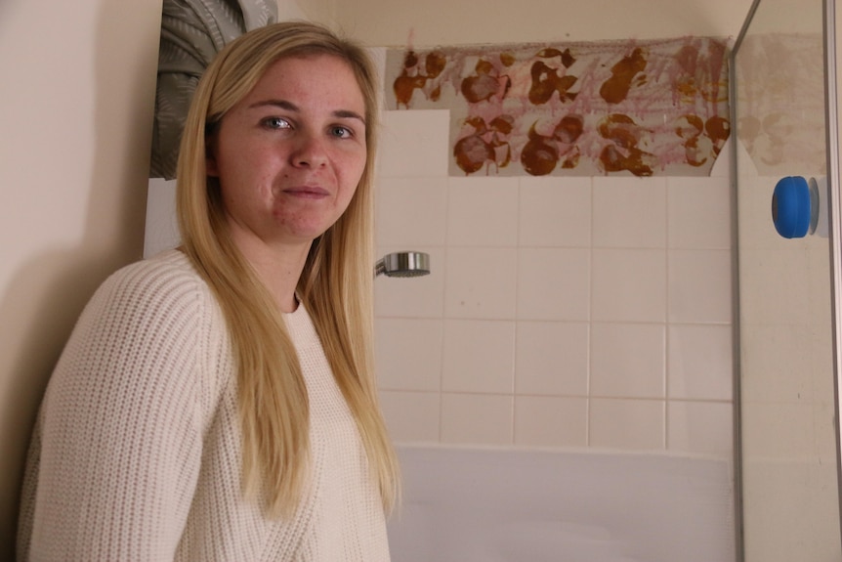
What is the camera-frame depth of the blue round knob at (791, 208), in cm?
121.6
